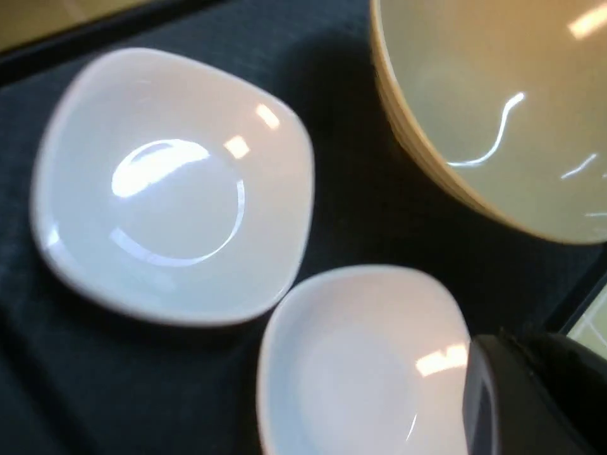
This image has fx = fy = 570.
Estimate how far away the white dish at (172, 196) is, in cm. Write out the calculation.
Physical size ≈ 12.8 cm
Edge pixels: (38, 154), (308, 226)
Size in pixels = √((308 - 38)² + (226 - 154)²) = 279 px
Depth = focal length · physical size / size in pixels = 570 · 12.8 / 279 = 26.2 cm
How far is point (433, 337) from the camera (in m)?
0.323
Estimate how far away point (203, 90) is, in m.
0.299
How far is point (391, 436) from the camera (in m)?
0.303
